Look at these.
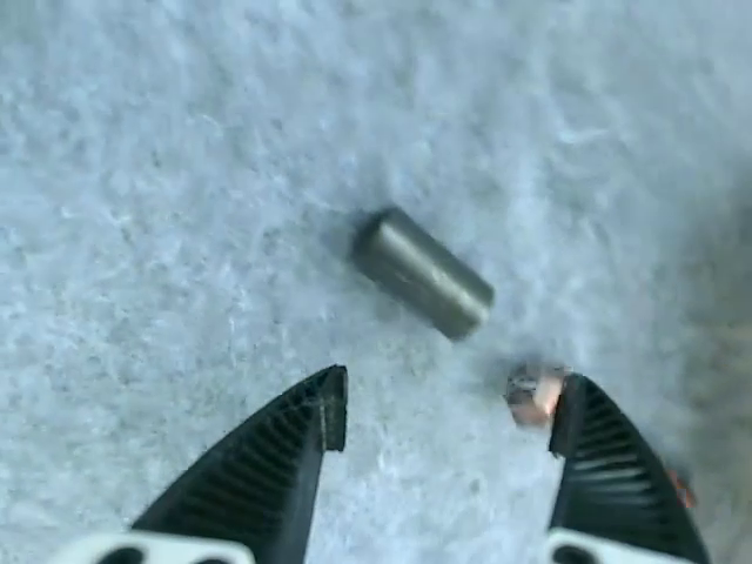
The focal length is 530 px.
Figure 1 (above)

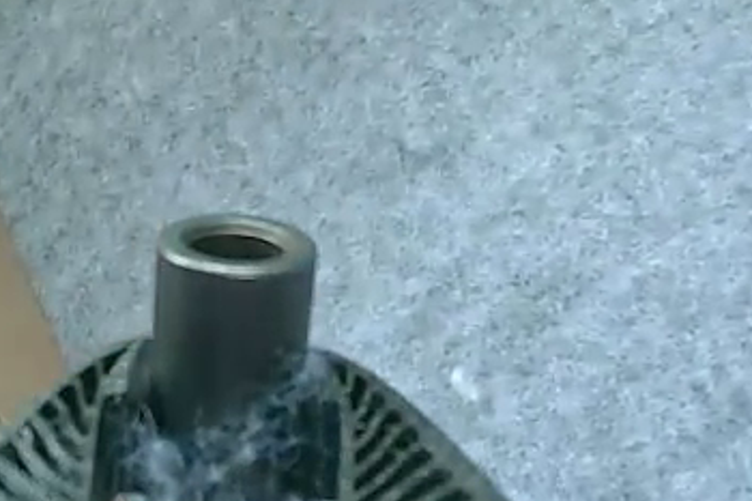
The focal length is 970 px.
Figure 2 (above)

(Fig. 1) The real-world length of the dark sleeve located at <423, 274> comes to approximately 0.040 m.
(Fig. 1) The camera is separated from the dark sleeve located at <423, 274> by 0.127 m.
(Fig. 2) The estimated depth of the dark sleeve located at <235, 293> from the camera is 0.107 m.
